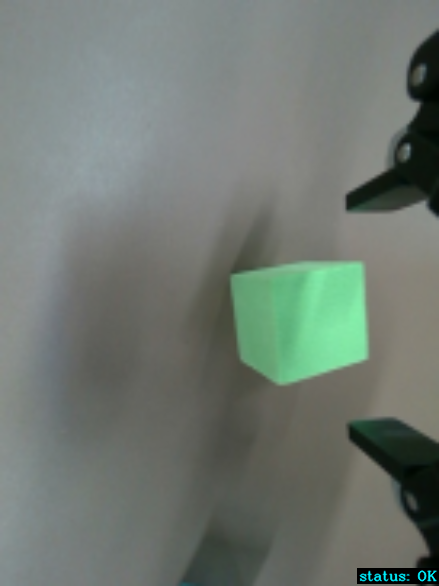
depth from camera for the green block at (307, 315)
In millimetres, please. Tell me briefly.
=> Somewhere near 192 millimetres.
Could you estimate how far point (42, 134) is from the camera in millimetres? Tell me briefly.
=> Its depth is about 192 millimetres.
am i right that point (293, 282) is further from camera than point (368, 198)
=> Yep.
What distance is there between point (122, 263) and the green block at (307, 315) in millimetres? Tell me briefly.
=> Estimated: 112 millimetres.
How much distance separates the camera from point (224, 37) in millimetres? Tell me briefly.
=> Somewhere near 219 millimetres.
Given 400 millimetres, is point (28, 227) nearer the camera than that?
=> Yep.
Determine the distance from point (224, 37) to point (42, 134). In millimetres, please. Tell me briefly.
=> My estimate is 127 millimetres.
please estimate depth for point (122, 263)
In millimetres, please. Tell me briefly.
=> Estimated at 213 millimetres.
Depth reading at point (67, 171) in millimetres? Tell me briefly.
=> The camera is 198 millimetres from point (67, 171).
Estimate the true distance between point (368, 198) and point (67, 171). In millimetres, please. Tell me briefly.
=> The distance is about 161 millimetres.
